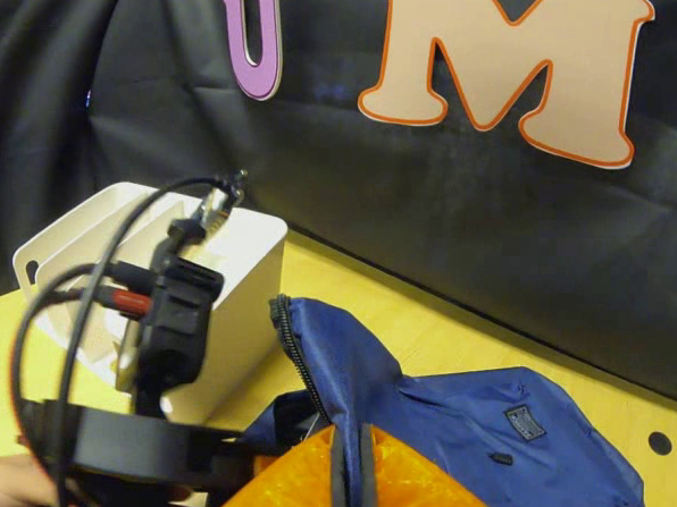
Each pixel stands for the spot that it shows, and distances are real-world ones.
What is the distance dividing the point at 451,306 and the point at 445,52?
1.582ft

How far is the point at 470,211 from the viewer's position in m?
0.50

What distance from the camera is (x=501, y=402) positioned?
0.37 metres

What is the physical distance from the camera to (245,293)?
0.38 metres

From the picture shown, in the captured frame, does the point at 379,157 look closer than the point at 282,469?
No

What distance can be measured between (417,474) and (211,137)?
786mm

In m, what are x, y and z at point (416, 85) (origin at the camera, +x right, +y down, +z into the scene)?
(0.100, -0.257, 0.429)

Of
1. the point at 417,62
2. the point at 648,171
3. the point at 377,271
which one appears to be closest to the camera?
the point at 648,171

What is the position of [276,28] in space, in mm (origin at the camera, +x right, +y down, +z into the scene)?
(-100, -395, 452)

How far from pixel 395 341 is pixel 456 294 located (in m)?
0.15

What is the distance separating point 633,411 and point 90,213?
97.4cm

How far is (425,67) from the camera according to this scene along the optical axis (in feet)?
1.33

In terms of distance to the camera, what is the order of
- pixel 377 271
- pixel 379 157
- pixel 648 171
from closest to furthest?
pixel 648 171
pixel 379 157
pixel 377 271

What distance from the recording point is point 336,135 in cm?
55.7

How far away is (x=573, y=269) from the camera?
43.9cm

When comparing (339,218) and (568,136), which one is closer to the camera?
(568,136)

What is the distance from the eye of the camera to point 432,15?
1.158 feet

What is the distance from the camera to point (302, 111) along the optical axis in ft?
1.82

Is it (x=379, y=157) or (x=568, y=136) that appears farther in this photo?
(x=379, y=157)

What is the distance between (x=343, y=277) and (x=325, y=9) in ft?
1.77

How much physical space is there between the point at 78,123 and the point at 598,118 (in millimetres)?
1090

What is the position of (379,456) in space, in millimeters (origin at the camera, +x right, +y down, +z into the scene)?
(14, 84, 112)

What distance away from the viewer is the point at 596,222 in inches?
15.18
